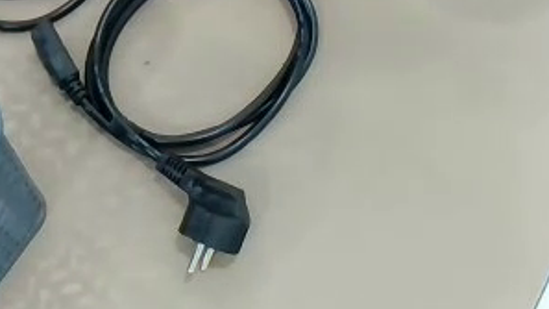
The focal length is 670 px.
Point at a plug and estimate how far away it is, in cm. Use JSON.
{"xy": [217, 219], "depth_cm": 35.5}
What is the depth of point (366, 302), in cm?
37.2
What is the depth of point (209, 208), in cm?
36.0
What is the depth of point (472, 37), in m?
0.424
